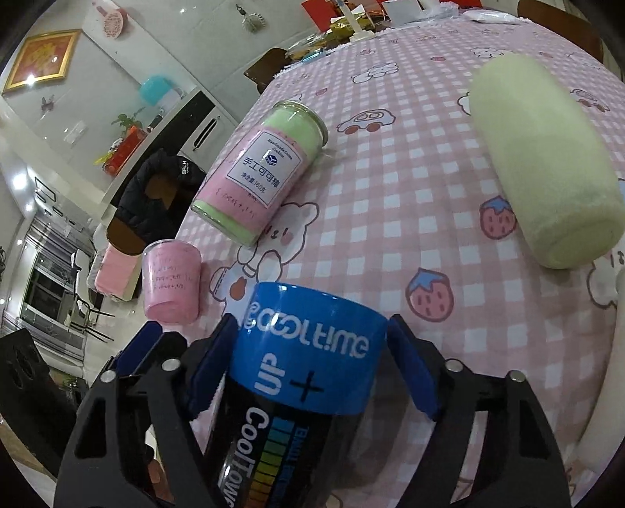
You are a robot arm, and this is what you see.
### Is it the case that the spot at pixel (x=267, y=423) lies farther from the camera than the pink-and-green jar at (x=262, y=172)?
No

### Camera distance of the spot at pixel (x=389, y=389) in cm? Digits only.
10.7

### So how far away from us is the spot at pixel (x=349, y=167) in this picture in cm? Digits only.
20.5

